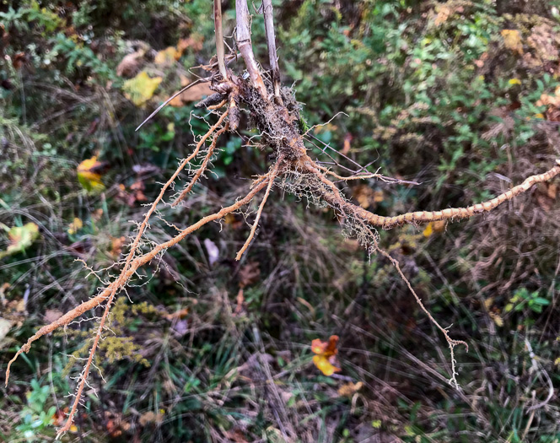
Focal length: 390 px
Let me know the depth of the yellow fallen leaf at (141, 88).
26.8 inches
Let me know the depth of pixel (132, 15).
31.3 inches
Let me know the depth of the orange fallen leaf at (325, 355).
24.5 inches
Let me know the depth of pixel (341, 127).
28.6 inches
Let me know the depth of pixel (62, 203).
28.0 inches
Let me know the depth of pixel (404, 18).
28.2 inches
